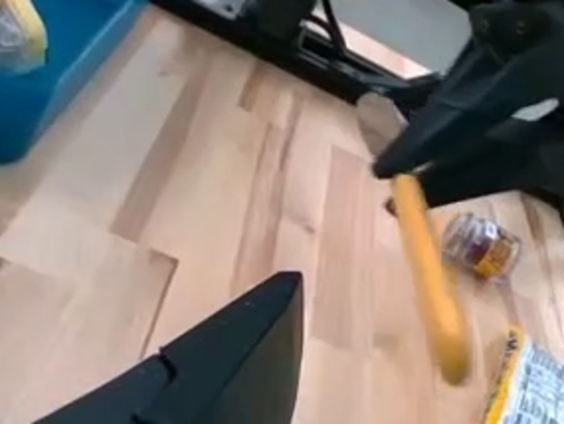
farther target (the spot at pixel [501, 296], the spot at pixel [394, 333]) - the spot at pixel [501, 296]
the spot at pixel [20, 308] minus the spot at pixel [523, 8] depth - 12.4 centimetres
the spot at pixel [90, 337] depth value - 33.3 centimetres
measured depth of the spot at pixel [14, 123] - 36.2 centimetres
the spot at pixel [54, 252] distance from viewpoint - 36.0 centimetres
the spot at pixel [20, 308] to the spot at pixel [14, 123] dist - 10.0 centimetres
